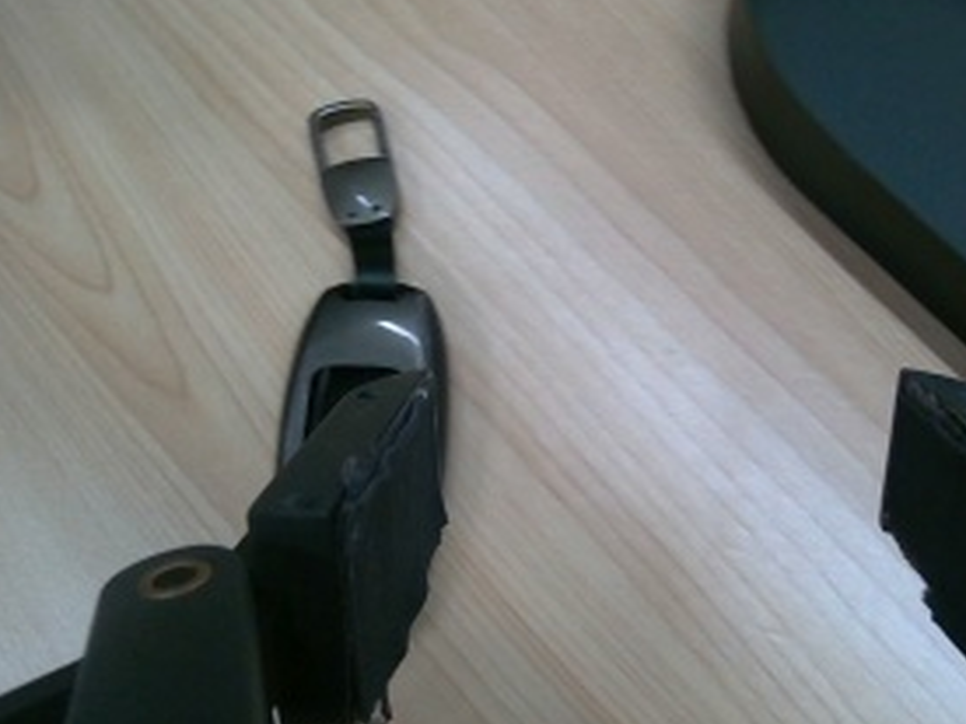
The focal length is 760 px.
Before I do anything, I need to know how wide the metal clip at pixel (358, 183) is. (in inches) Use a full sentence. The metal clip at pixel (358, 183) has a width of 0.7 in.
